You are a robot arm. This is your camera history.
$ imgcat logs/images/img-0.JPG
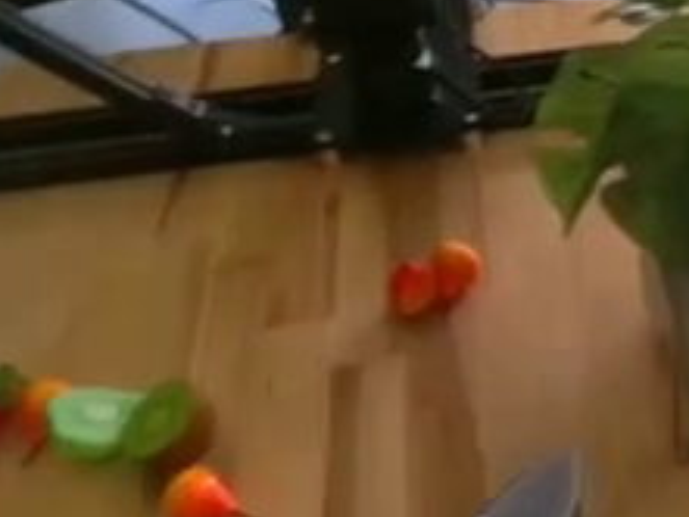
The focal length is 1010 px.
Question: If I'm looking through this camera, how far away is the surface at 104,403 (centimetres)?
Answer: 61 centimetres

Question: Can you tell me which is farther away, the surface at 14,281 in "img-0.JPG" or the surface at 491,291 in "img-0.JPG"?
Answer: The surface at 14,281 in "img-0.JPG"

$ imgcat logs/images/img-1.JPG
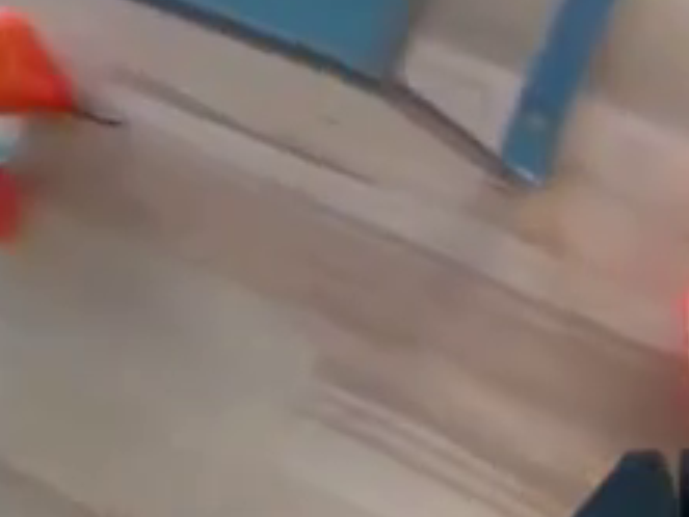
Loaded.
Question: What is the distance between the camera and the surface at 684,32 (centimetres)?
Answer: 28 centimetres

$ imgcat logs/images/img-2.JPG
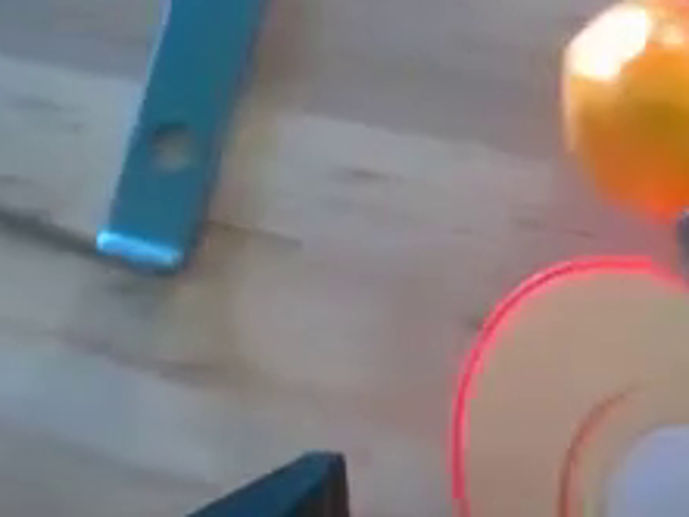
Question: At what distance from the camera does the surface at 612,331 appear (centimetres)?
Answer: 11 centimetres

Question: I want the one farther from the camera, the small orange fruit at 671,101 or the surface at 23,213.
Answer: The surface at 23,213

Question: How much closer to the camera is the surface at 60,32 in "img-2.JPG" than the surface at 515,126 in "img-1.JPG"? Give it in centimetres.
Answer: 11 centimetres

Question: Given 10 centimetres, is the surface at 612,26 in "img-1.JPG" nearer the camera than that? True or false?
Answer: False

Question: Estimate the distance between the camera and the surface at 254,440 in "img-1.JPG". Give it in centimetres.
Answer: 31 centimetres

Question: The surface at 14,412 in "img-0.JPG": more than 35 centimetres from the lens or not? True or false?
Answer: True

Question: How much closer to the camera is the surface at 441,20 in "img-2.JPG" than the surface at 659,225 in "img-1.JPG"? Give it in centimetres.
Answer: 11 centimetres

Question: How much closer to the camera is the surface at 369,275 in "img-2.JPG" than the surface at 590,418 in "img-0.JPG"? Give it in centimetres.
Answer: 39 centimetres

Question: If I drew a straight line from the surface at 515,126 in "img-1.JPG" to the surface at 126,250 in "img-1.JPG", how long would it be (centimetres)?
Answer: 13 centimetres

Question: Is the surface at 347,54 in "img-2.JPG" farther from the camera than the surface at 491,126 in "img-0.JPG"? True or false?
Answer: False

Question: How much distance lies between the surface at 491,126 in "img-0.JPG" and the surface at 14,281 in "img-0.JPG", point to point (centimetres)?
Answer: 35 centimetres

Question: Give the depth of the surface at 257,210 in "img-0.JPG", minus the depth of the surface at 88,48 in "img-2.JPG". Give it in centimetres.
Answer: 58 centimetres

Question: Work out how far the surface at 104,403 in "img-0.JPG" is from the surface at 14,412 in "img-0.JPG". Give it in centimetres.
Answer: 6 centimetres

